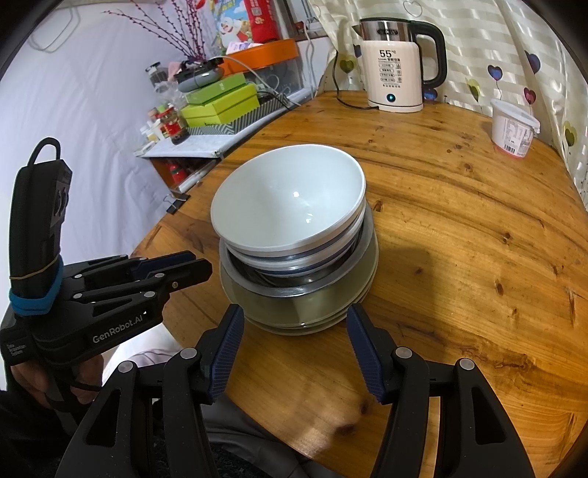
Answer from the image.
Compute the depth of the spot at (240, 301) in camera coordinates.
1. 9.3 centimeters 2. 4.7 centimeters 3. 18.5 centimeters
3.
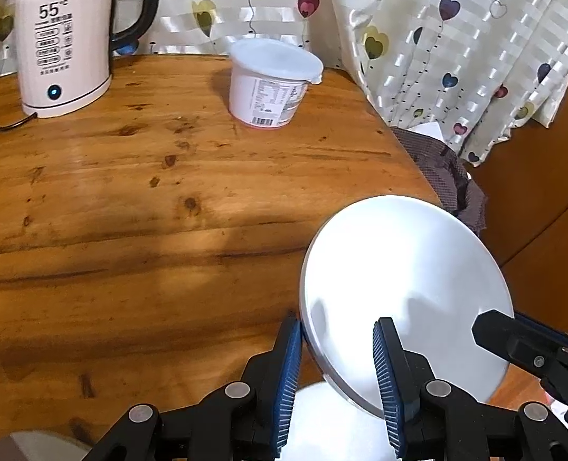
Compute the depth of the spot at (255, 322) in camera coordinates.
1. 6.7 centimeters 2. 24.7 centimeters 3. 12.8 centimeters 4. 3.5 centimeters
2.
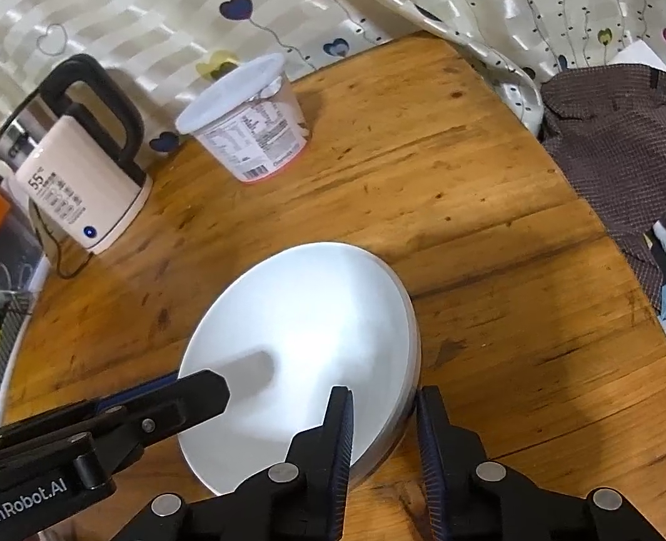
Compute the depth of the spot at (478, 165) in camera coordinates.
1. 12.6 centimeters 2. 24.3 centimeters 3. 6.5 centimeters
2.
